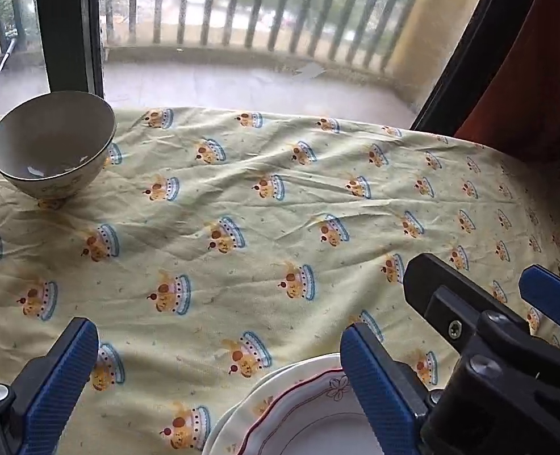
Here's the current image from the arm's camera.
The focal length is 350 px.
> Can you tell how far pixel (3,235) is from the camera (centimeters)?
25.6 cm
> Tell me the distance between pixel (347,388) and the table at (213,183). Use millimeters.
239 mm
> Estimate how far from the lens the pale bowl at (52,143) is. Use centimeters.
29.5 cm
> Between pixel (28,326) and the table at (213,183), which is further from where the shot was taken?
The table at (213,183)
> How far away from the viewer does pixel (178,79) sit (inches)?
67.7 in
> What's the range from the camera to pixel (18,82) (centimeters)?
136.6 cm
